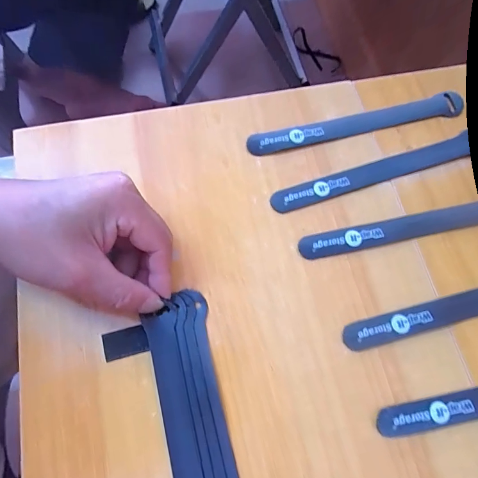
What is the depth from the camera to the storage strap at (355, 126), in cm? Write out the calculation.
Edges: (246, 145), (464, 101)
Actual span across the line of sight ≈ 19.4 cm
Span in the image = sqrt((464 - 246)^2 + (145 - 101)^2) = 222 px
Focal length ≈ 360 px
Distance from the camera = focal length * actual span / span in the image = 360 * 19.4 / 222 = 31.5 cm
